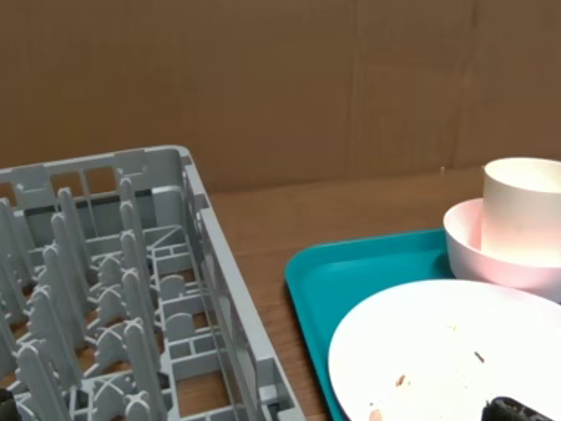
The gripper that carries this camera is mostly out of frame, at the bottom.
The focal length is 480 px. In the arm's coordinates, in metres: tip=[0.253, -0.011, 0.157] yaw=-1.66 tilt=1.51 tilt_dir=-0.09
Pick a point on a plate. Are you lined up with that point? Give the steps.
Plate: at (446, 343)
Spot straight below the gripper: below the image
Offset right in the image ≈ 0.127 m
Offset up in the image ≈ 0.193 m
Image right, in the arm's axes = (cos(yaw), sin(yaw)) = (cos(-1.66), sin(-1.66)) = (-0.089, -0.996)
Image up, in the arm's axes = (-sin(yaw), cos(yaw)) = (0.996, -0.089)
Move = offset right · image right + offset up · image up = 0.127 · (-0.089, -0.996) + 0.193 · (0.996, -0.089) = (0.181, -0.144) m
Target = tip + move = (0.253, -0.011) + (0.181, -0.144) = (0.434, -0.155) m
Length of the move = √(0.181² + (-0.144)²) = 0.231 m
Lined up (within 0.02 m)? 0.231 ≥ 0.02, so no
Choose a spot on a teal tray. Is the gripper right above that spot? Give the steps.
Teal tray: at (337, 272)
Spot straight below the gripper: below the image
Offset right in the image ≈ 0.067 m
Offset up in the image ≈ 0.299 m
Image right, in the arm's axes = (cos(yaw), sin(yaw)) = (cos(-1.66), sin(-1.66)) = (-0.089, -0.996)
Image up, in the arm's axes = (-sin(yaw), cos(yaw)) = (0.996, -0.089)
Move = offset right · image right + offset up · image up = 0.067 · (-0.089, -0.996) + 0.299 · (0.996, -0.089) = (0.292, -0.093) m
Target = tip + move = (0.253, -0.011) + (0.292, -0.093) = (0.545, -0.104) m
Length of the move = √(0.292² + (-0.093)²) = 0.306 m
Lined up (within 0.02 m)? 0.306 ≥ 0.02, so no
